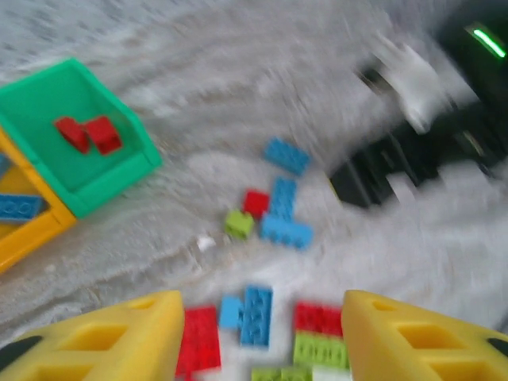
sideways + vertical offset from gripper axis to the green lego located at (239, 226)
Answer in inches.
1.0 to the left, 5.0 down
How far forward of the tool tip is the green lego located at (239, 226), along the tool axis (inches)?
9.8
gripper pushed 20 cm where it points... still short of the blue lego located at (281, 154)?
yes
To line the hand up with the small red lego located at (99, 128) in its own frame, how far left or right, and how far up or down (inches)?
8.5 to the left, 1.2 down
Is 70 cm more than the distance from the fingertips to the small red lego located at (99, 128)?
yes
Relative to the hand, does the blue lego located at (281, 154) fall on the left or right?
right
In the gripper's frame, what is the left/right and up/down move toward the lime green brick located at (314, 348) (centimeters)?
6.0 to the right, 23.3 down
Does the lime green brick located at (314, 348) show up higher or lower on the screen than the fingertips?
lower
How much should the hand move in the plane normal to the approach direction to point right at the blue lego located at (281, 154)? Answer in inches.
1.1 to the right, 2.9 down
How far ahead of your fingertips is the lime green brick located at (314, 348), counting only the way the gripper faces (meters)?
0.166
